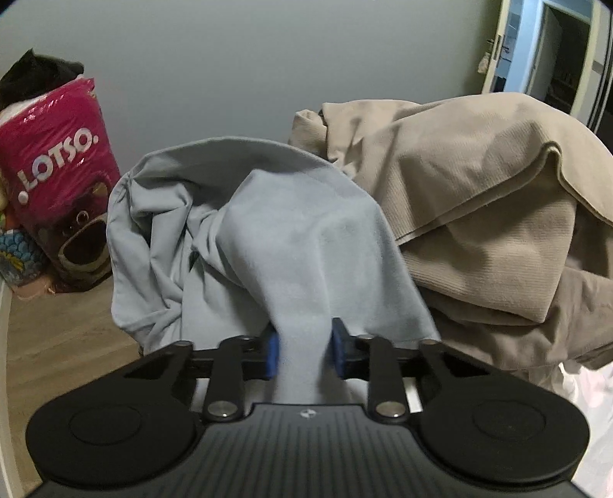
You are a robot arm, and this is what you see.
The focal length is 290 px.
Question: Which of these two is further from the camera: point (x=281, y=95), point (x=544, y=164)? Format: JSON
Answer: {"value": "point (x=281, y=95)"}

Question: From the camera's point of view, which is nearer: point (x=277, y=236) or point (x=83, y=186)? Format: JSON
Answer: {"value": "point (x=277, y=236)"}

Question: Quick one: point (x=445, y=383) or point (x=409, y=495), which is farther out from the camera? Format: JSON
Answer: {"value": "point (x=445, y=383)"}

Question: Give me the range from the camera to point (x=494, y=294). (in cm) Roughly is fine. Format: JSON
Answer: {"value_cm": 14}

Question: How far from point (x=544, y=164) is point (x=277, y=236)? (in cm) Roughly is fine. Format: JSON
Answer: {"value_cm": 16}

